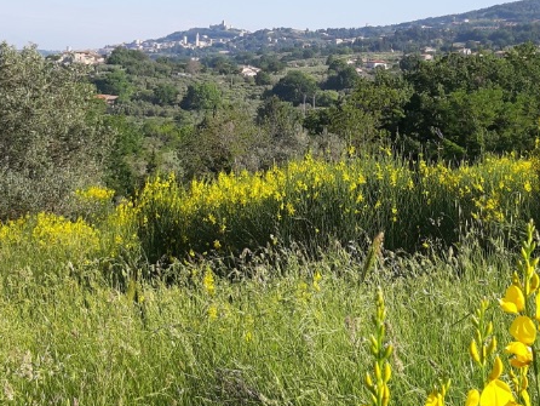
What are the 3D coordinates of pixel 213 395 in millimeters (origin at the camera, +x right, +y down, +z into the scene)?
(-220, 755, 2638)

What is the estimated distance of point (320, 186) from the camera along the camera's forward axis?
6142 millimetres

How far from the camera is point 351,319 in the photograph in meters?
2.64

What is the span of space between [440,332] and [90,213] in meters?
10.6

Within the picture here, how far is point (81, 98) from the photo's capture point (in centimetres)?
1312

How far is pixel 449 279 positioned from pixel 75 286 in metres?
2.59

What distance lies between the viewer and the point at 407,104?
3051 cm

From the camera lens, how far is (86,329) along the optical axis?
140 inches

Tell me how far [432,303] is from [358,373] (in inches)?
37.6

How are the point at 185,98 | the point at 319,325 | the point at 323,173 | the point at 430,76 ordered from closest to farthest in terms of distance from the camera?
the point at 319,325, the point at 323,173, the point at 430,76, the point at 185,98

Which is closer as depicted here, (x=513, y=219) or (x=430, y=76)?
(x=513, y=219)

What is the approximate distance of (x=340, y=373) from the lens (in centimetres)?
253

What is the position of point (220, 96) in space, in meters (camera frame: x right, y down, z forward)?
(-5.30, -11.58, 71.44)

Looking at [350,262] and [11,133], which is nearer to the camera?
[350,262]

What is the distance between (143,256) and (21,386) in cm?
367

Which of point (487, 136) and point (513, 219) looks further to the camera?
point (487, 136)

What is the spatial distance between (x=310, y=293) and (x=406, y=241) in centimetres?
248

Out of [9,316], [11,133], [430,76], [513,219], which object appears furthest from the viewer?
[430,76]

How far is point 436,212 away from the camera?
599 centimetres

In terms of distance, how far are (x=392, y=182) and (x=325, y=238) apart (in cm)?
86

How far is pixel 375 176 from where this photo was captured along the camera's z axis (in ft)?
20.7

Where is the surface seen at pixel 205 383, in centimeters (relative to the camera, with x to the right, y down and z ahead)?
(-26, 73, 271)

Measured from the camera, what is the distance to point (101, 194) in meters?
12.9
